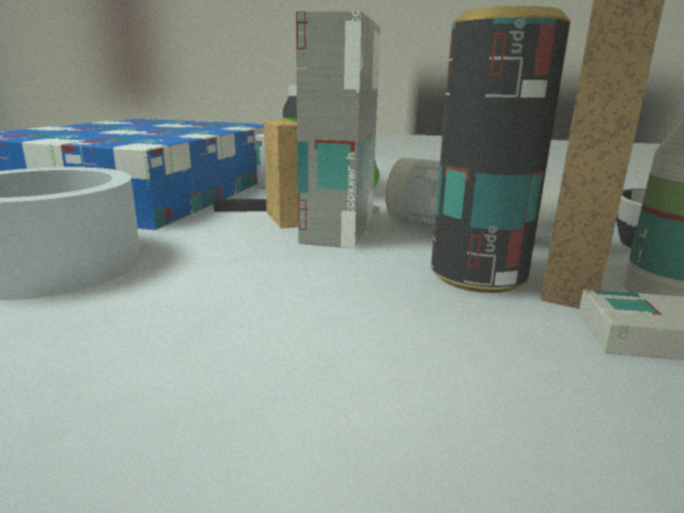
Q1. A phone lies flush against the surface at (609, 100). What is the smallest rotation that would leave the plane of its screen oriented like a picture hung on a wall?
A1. About 0 deg.

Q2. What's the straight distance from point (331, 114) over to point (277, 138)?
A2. About 6 cm.

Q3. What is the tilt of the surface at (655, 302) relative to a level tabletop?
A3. About 0 deg.

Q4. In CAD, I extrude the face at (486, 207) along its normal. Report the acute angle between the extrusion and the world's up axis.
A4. About 90 deg.

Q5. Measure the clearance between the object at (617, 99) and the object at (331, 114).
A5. About 12 cm.

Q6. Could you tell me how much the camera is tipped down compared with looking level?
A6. About 20 deg.

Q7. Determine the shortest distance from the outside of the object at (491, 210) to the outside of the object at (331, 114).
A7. About 5 cm.

